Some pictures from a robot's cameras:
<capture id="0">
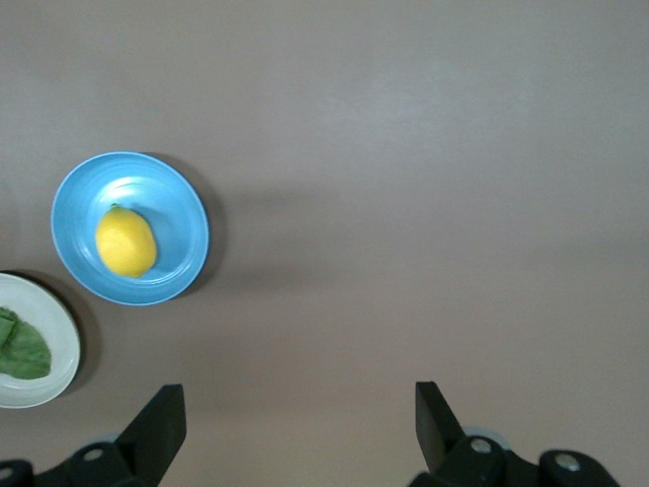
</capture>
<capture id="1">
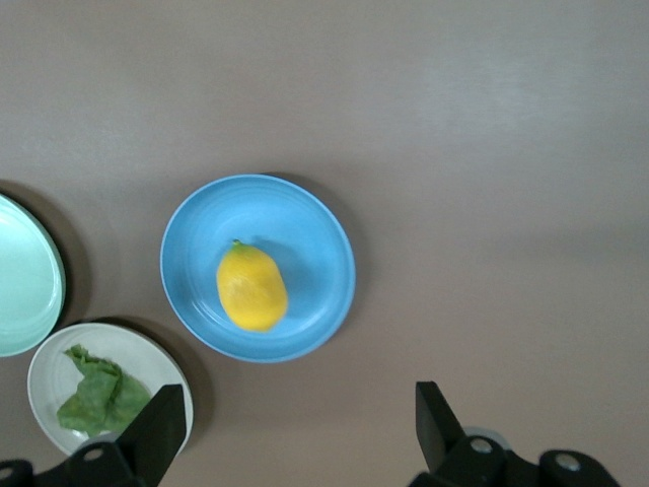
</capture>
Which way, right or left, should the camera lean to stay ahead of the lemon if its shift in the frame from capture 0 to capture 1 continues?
right
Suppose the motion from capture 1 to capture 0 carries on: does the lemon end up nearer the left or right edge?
left
